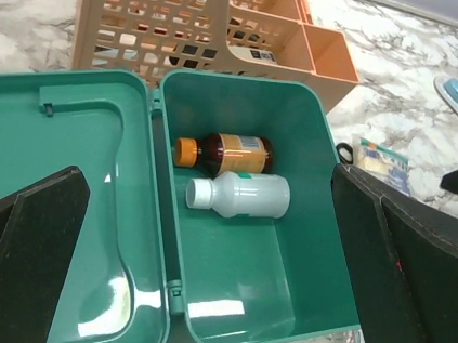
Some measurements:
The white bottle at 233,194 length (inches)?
4.1
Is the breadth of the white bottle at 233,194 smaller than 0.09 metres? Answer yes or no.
yes
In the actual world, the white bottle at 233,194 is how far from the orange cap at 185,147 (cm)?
6.5
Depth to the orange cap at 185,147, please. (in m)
0.417
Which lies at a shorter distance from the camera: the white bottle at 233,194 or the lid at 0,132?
lid
